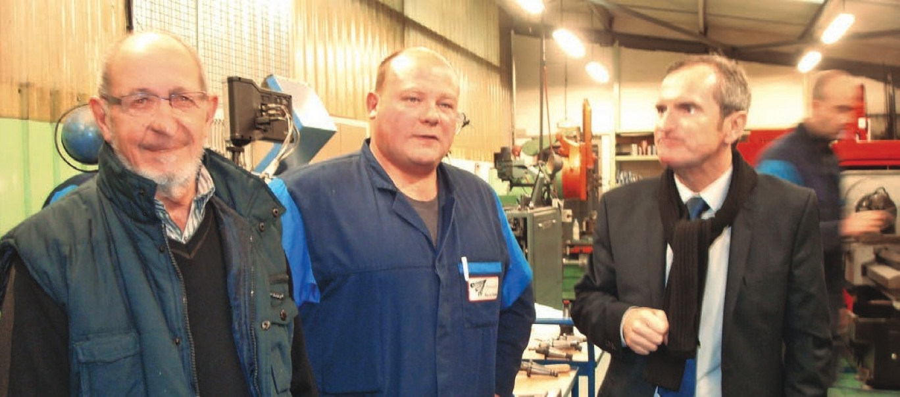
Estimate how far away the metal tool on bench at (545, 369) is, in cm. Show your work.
Edge pixels: (520, 365), (570, 371)
Actual span ≈ 21.8 cm
Span in the image = √((570 - 520)² + (371 - 365)²) = 50 px
Focal length ≈ 660 px
Depth = focal length × actual span / span in the image = 660 × 21.8 / 50 = 287.8 cm
